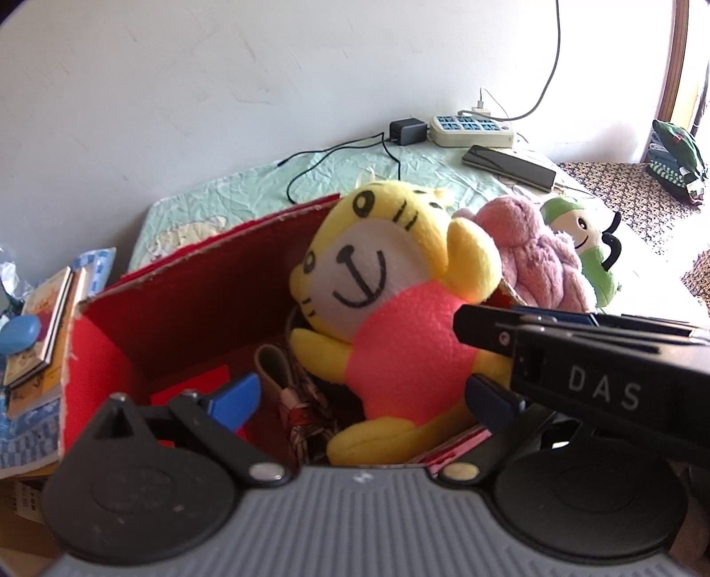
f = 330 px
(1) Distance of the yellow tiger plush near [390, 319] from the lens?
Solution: 0.172 metres
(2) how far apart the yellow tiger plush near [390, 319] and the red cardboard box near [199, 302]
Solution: 0.166 metres
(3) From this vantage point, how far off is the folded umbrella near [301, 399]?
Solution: 0.225 metres
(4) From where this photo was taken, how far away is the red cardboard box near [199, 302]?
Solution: 0.246 metres
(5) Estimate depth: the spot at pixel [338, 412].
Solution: 0.222 metres
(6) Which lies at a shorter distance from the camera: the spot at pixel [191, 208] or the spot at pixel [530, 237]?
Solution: The spot at pixel [530, 237]
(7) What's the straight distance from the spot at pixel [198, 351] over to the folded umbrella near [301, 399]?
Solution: 0.127 metres
